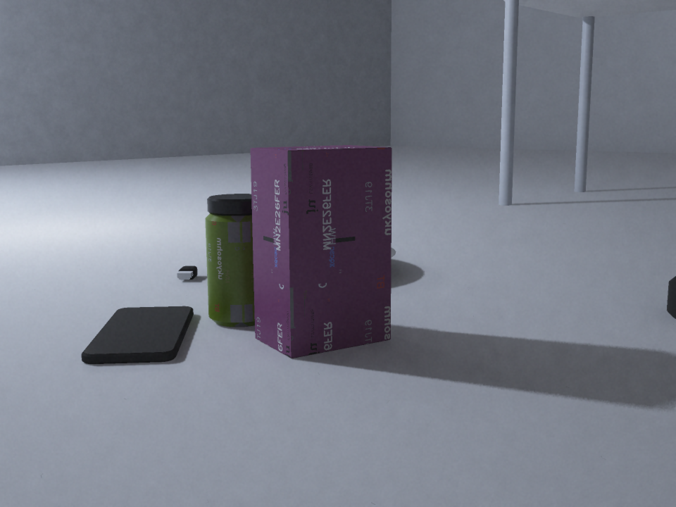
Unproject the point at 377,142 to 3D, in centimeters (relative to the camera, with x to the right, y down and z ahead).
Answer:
(25.5, -72.3, 496.5)

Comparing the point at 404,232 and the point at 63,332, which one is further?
the point at 404,232

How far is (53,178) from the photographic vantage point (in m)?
2.471

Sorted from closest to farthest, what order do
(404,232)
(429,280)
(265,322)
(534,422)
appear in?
(534,422) → (265,322) → (429,280) → (404,232)

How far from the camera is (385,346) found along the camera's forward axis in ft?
2.116

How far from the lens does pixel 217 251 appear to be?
2.276 ft

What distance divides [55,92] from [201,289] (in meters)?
2.745

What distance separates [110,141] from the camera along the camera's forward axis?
3511mm

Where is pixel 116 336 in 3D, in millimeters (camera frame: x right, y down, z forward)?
(-189, 71, 651)

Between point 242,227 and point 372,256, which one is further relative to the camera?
point 242,227

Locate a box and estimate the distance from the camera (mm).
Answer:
(321, 246), 613 mm

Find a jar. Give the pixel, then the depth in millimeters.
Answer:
(230, 260), 690 millimeters

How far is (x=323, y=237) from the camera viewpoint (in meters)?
0.613

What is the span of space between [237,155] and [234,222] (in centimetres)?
322.3

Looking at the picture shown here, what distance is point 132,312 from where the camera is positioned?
2.399 ft

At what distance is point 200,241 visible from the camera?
1195mm

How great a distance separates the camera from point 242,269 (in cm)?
69.3

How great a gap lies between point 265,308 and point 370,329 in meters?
0.091

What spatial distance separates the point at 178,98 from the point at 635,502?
3.622 metres
